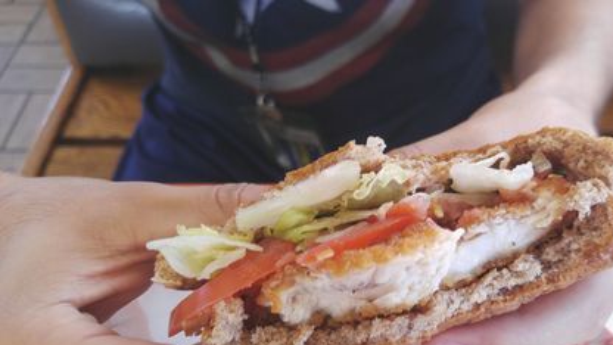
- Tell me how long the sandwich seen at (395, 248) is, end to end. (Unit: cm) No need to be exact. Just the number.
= 11
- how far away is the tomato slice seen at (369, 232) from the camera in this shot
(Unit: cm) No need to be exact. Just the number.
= 28
